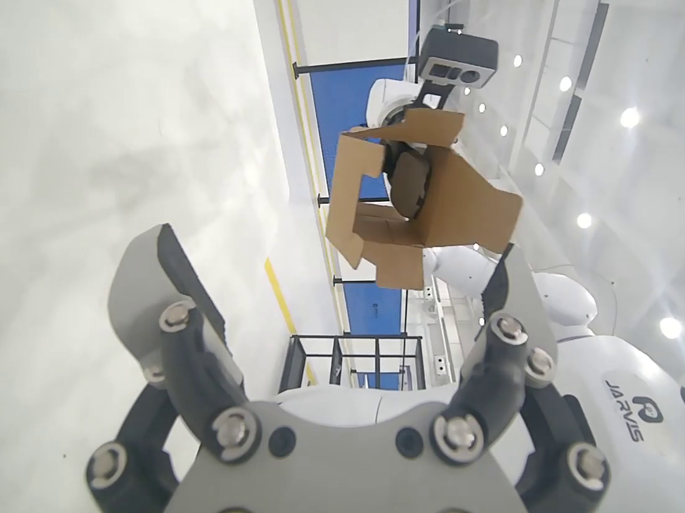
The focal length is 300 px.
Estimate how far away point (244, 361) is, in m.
1.694
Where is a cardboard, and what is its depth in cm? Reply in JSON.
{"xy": [464, 210], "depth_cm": 19.9}
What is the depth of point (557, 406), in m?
0.069
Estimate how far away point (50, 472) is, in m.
0.162
